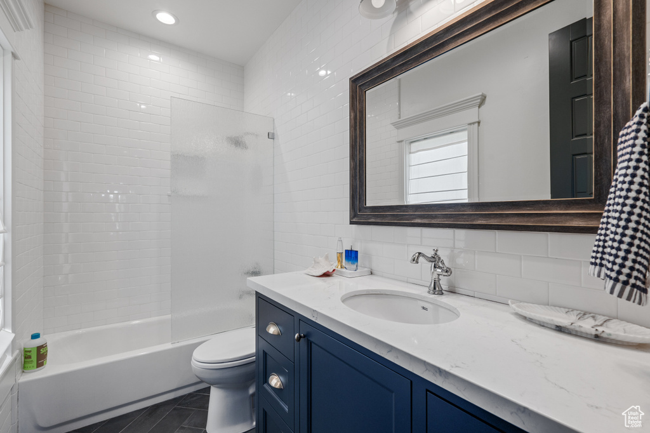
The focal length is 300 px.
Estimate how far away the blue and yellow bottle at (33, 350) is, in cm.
178.1
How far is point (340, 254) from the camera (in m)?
1.729
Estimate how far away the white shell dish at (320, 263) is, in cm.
161.3
